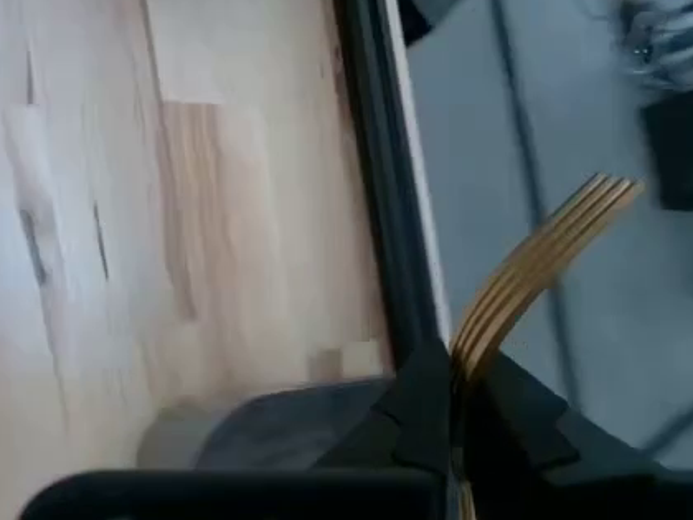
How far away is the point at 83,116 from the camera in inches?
8.33

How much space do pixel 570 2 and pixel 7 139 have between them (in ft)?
7.366

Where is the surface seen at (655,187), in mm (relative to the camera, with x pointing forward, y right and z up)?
(2165, 1326, 313)

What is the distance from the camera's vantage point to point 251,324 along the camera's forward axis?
0.235 m

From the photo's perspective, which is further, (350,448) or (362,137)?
(362,137)

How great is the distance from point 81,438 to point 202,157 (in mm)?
117

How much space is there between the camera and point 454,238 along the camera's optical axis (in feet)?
4.829

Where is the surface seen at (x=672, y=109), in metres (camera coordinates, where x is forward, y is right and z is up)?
(2.073, 1.341, 0.620)

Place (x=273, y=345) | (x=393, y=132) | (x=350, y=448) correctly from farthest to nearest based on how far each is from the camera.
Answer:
(x=393, y=132) → (x=273, y=345) → (x=350, y=448)

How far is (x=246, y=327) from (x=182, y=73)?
0.111m

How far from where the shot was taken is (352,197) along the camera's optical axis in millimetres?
273

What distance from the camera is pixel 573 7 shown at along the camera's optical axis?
199.3cm

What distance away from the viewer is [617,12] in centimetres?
218.7

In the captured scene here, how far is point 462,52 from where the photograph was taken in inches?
62.93

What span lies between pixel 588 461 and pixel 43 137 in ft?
0.687

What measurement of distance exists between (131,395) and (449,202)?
52.89 inches

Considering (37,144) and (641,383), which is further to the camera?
(641,383)

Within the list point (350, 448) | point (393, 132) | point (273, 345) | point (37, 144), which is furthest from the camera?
point (393, 132)

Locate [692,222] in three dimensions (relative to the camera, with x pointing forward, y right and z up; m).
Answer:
(2.315, 1.599, 0.178)

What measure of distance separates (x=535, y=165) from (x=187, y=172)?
5.472 ft

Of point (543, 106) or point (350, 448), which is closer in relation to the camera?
point (350, 448)

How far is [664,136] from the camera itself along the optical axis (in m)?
2.105

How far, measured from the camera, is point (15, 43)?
0.666ft
